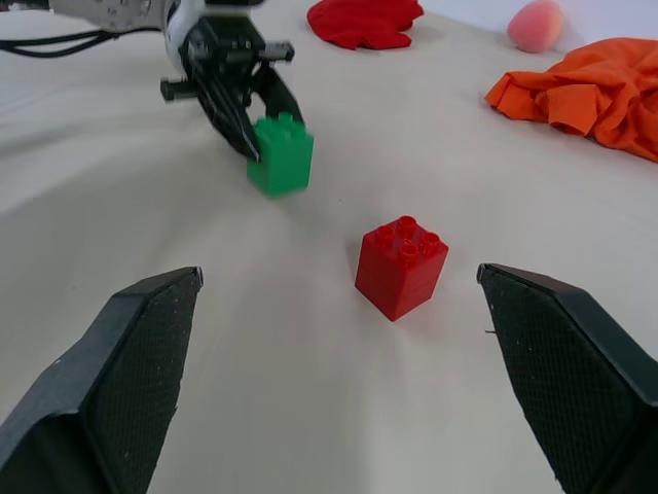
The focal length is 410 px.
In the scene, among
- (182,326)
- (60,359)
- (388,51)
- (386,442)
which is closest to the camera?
(60,359)

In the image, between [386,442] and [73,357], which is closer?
[73,357]

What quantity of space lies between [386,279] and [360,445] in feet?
0.254

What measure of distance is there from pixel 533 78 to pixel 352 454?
1.362 feet

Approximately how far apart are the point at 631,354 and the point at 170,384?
8.1 centimetres

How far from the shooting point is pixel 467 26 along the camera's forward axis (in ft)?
2.423

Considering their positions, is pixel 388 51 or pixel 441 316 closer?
pixel 441 316

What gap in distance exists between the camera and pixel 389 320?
0.703 feet

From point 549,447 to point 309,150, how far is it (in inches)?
8.90

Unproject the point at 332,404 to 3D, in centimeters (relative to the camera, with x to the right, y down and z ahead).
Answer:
(0.4, 7.0, 17.7)

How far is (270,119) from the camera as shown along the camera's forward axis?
27.1cm

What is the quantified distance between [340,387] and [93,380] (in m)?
0.141

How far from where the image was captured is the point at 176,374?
0.274 feet

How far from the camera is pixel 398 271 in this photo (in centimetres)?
19.4

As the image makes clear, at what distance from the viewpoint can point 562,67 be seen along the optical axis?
0.462 metres

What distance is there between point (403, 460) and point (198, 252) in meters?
0.156

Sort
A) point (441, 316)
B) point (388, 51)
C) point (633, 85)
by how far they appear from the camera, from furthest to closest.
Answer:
point (388, 51) > point (633, 85) > point (441, 316)

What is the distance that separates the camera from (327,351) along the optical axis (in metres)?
0.198

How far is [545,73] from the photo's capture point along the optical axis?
0.408 m

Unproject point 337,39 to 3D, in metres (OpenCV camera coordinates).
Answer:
(0.022, -0.295, 0.579)

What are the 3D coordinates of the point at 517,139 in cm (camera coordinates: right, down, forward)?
(19.4, -10.5, 40.0)

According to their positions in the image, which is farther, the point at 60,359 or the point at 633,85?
the point at 633,85

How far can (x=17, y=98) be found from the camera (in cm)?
37.0
